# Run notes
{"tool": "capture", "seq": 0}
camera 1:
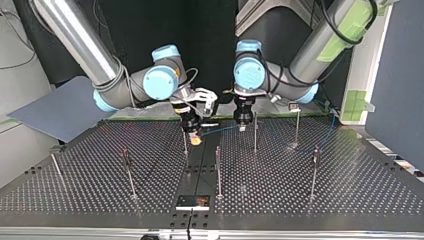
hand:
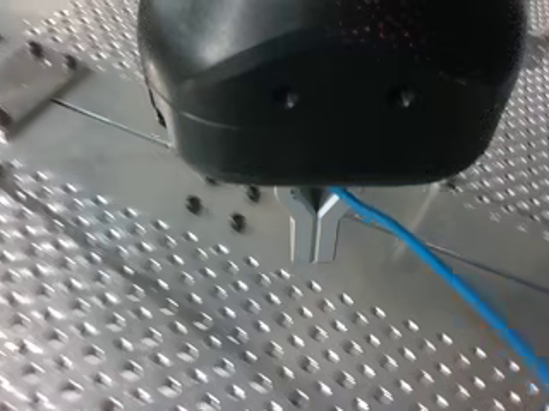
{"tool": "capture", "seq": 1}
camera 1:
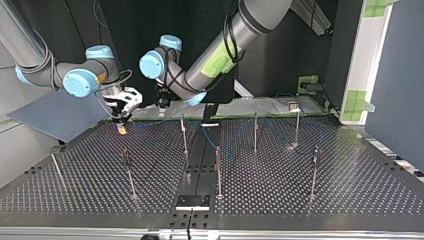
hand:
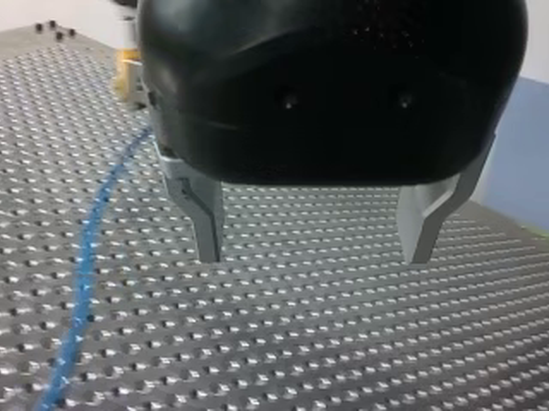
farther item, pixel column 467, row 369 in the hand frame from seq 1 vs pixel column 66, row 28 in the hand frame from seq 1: Pixel column 66, row 28 in the hand frame from seq 1.
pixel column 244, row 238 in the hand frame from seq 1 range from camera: 0.45 metres.
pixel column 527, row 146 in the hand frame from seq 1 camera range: 0.98 metres.
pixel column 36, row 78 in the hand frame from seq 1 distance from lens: 0.58 metres.
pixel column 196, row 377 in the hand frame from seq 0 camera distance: 0.25 metres.
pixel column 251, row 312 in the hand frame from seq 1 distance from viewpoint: 0.38 metres.
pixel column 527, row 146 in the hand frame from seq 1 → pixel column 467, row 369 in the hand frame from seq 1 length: 0.70 metres.
